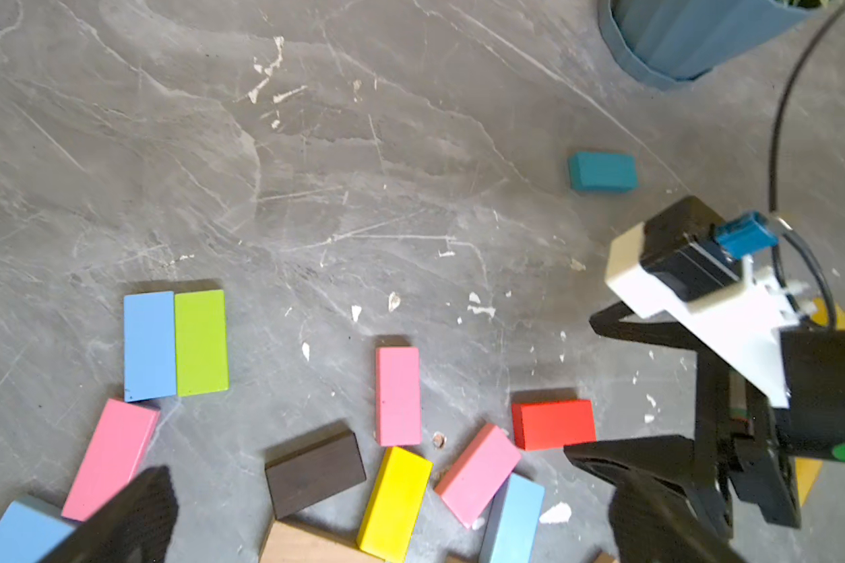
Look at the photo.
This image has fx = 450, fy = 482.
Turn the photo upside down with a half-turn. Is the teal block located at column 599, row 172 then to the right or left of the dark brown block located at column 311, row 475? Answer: left
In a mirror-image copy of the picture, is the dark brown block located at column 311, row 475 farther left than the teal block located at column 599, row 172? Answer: no
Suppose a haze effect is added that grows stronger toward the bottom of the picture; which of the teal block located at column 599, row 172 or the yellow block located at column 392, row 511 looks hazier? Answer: the yellow block
